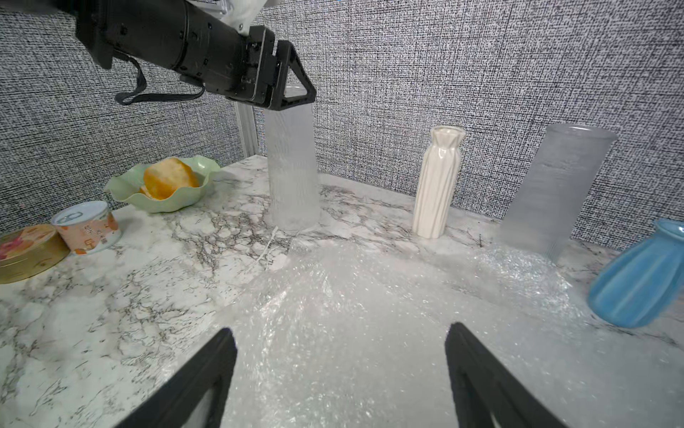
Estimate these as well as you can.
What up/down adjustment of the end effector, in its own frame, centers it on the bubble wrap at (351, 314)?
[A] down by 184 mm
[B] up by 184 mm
[A] down by 184 mm
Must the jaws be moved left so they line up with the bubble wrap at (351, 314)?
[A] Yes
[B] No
[B] No
